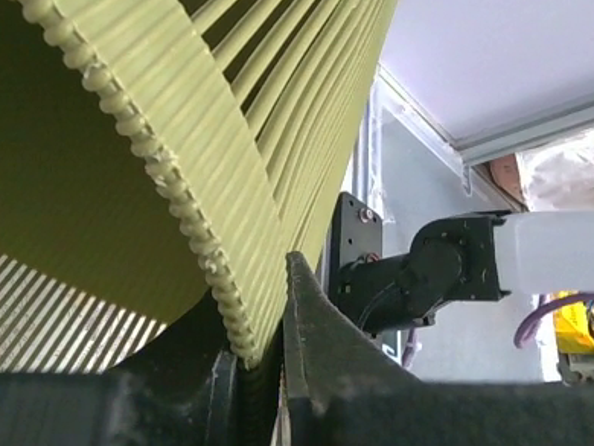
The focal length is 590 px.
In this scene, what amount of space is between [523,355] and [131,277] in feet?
2.387

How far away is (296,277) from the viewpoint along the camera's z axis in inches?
4.64

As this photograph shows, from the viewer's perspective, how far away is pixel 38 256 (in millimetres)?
207

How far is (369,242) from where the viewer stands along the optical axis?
0.572 m

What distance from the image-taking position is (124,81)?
68mm

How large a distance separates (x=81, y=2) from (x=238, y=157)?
33mm

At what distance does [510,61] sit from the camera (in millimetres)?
694

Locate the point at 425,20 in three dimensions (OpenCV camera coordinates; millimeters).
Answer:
(142, -224, 646)

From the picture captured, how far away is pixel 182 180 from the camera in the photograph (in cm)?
7.6

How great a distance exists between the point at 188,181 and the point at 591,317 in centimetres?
292.9

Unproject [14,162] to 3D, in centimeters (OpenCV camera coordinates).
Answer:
(-10.0, -2.2, 20.5)

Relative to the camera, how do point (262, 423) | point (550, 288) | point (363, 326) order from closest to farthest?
point (262, 423) → point (550, 288) → point (363, 326)

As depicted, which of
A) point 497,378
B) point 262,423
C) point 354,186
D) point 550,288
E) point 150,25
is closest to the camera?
point 150,25

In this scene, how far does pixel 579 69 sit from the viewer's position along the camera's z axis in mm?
697

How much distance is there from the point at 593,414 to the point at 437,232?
0.429 m

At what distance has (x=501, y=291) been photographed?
1.417ft

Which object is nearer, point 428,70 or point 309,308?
point 309,308

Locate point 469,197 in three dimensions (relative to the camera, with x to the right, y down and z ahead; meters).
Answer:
(0.236, -0.036, 0.819)

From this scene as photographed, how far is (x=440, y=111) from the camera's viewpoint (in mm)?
782

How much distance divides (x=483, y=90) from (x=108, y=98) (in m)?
0.736

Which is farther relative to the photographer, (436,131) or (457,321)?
(436,131)

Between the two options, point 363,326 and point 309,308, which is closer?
point 309,308

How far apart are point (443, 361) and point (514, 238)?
258mm
